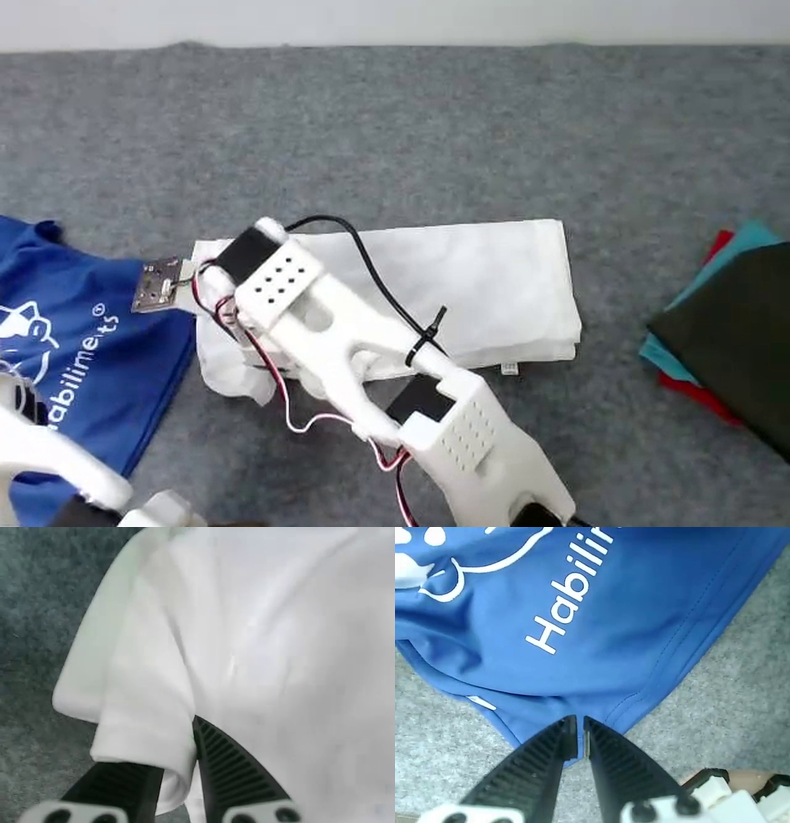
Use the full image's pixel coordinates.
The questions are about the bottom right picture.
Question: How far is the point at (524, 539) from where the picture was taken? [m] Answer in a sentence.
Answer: Measured from the camera, the point at (524, 539) is 0.140 meters away.

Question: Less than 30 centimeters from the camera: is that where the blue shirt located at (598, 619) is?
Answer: Yes.

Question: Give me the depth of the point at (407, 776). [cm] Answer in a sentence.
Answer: From the lens, the point at (407, 776) is about 20.7 centimeters away.

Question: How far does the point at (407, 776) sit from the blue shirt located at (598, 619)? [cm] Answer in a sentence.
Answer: As the crow flies, the blue shirt located at (598, 619) to the point at (407, 776) is 18.3 centimeters.

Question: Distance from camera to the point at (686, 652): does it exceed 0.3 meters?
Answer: No.

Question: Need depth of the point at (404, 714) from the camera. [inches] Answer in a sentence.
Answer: Along the camera's viewing axis, the point at (404, 714) is 7.4 inches out.

